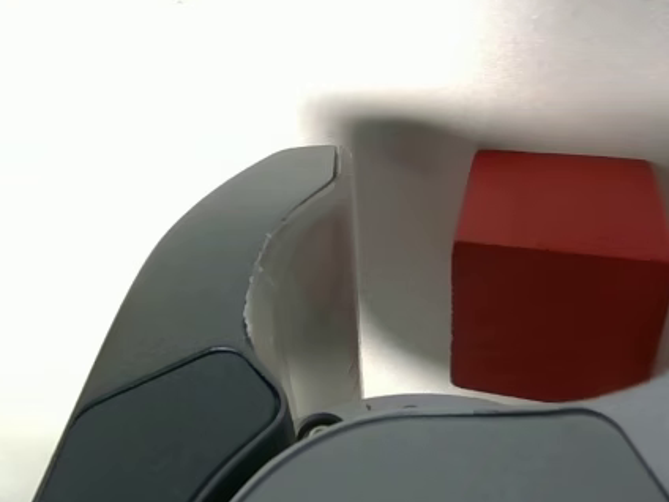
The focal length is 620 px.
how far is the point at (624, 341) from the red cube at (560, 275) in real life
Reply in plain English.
Just about 19 millimetres.
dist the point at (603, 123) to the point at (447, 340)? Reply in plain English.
Roughly 81 millimetres in a straight line.
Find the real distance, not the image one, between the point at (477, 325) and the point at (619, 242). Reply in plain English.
Somewhere around 31 millimetres.
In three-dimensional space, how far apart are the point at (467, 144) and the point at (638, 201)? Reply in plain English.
That's roughly 43 millimetres.
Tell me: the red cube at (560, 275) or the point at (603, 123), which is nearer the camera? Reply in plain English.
I'd say the red cube at (560, 275).
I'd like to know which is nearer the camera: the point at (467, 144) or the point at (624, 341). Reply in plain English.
The point at (624, 341) is closer.
